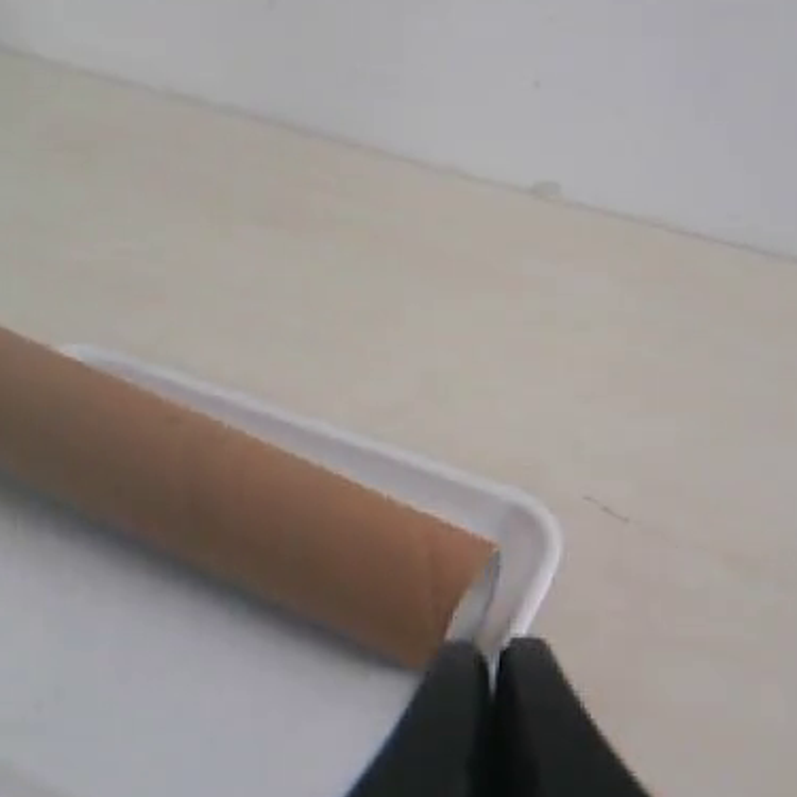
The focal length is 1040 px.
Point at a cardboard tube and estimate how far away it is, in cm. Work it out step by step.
Location: (375, 570)
Endpoints: (156, 548), (213, 419)
Size in pixels = sqrt((213 - 156)^2 + (548 - 419)^2) = 141 px
Real size ≈ 5.1 cm
Distance from the camera = focal length * real size / size in pixels = 1040 * 5.1 / 141 = 37.6 cm
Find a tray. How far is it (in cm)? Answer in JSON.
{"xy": [126, 713], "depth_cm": 35.8}
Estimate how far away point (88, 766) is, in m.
0.343
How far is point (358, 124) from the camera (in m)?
0.665
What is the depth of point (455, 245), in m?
0.602
